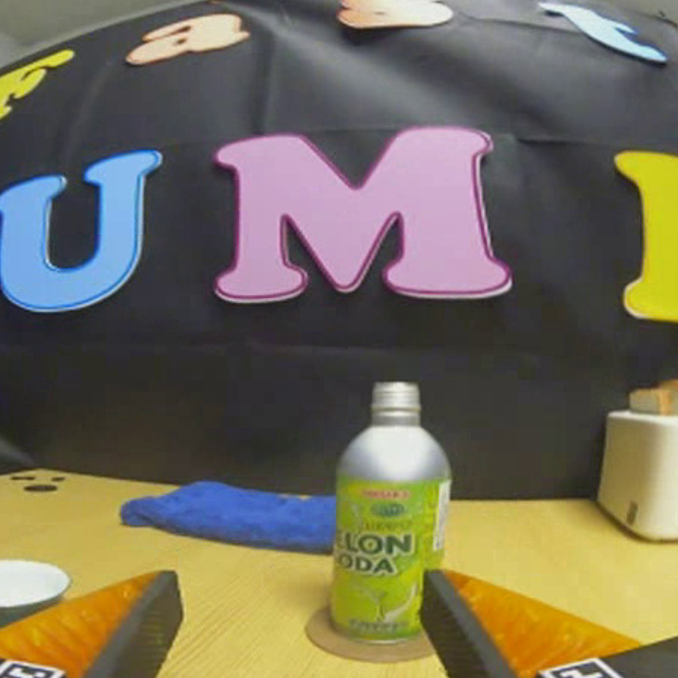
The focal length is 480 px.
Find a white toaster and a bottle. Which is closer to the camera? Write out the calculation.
White toaster: pixel (675, 472), depth ≈ 35.9 cm
Bottle: pixel (391, 528), depth ≈ 24.0 cm
Compare the depths: 24.0 < 35.9
Closer to the camera: bottle
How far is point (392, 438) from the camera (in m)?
0.25
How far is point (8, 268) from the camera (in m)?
0.63
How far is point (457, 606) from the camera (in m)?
0.12
